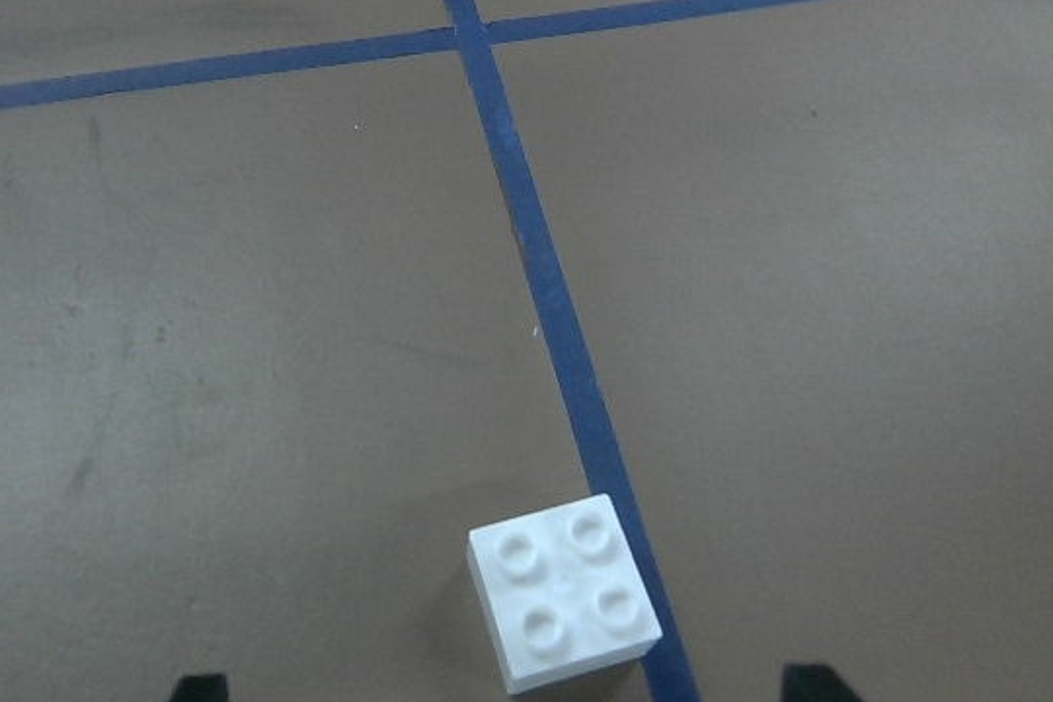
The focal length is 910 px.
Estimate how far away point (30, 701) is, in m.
0.20
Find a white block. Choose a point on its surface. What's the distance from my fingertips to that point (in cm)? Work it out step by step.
Where the fingertips would meet: pixel (499, 693), depth ≈ 16.0 cm
White block: pixel (566, 601), depth ≈ 18.5 cm
Ahead = object depth - fingertip depth = 18.5 - 16.0 = 2.5 cm
Right of the fingertips ≈ 1.5 cm
Down from the fingertips ≈ -1.0 cm
Straight-line distance = √(ahead² + right² + down²) = √(2.5² + 1.5² + (-1.0)²) = 3.1 cm
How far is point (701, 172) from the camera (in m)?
0.27
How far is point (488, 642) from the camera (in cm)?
20.1
